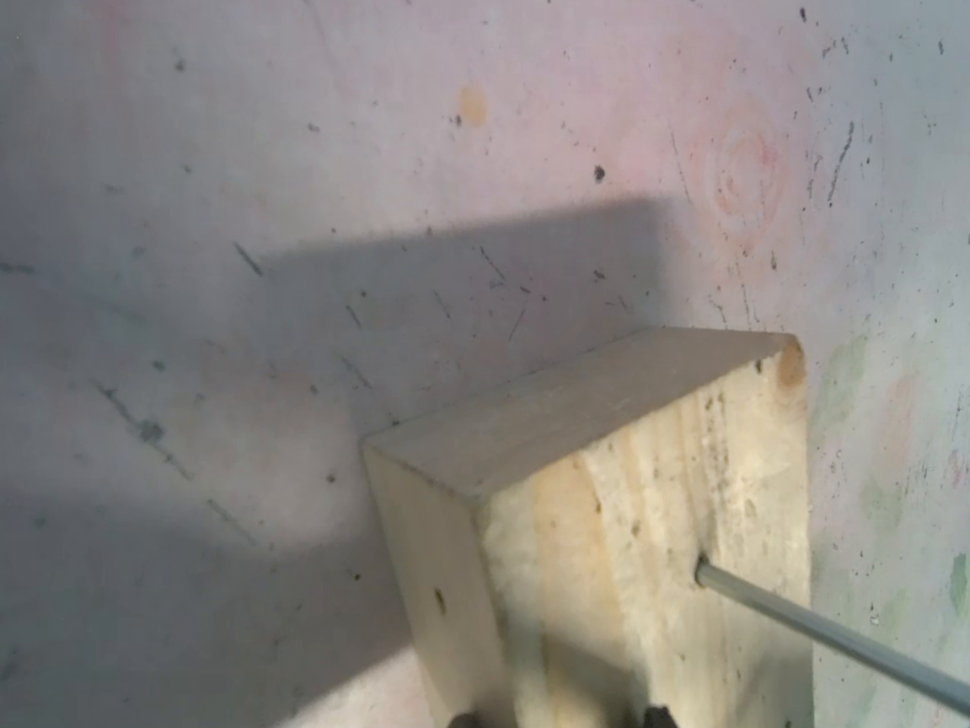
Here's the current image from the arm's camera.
how much distance between gripper fingers and the wooden block near (556, 495)
Tell me briefly.
Straight-line range from the fingertips to the wooden block near (556, 495): 44 millimeters.
